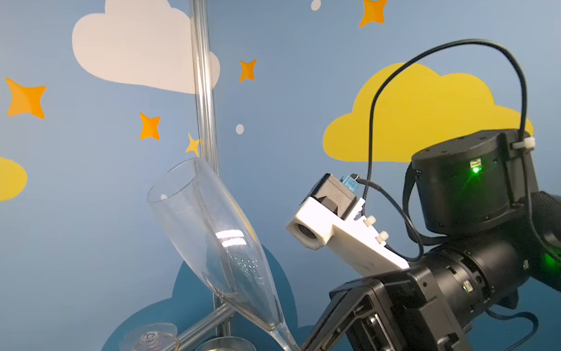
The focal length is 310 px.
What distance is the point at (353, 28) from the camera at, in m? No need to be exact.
0.71 m
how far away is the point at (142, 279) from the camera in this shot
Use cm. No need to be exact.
71 cm
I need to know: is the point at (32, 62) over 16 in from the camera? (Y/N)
Y
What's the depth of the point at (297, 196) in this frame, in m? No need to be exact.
0.80 m
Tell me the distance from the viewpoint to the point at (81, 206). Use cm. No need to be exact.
58 cm
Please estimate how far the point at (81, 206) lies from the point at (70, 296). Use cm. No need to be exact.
17 cm
